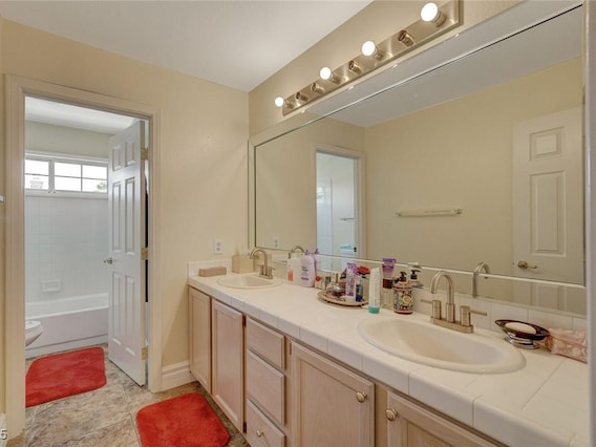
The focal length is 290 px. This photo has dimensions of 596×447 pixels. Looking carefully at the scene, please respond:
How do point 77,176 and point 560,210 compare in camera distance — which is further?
point 77,176

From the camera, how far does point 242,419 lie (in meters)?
1.56

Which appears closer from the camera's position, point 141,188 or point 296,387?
point 296,387

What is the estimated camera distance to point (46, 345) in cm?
264

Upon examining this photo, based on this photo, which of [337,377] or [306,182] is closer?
[337,377]

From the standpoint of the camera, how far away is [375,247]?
161cm

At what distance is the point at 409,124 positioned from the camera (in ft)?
4.88

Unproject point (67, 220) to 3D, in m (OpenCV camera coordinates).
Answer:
(-2.80, -0.03, 3.40)

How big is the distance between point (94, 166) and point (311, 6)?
11.1ft

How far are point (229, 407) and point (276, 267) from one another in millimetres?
946

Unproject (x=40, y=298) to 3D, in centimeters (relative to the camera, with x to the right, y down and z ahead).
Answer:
(-299, 87, 324)

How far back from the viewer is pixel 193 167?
2.25 metres

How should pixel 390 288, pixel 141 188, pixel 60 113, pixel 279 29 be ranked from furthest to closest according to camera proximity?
pixel 60 113 > pixel 141 188 > pixel 279 29 > pixel 390 288

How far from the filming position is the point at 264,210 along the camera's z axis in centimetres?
244

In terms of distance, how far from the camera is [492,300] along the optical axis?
1164mm

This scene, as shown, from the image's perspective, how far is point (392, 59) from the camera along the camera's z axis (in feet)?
4.91

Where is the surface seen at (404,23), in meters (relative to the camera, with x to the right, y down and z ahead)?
(0.51, -0.96, 1.44)

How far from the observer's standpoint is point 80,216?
11.5 ft

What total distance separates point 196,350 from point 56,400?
1.00 m

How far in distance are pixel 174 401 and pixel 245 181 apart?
1.74 metres

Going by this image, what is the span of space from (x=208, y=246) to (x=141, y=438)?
4.15ft

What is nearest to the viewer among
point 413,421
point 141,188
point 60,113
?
point 413,421

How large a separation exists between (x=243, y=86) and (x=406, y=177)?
1.68 meters
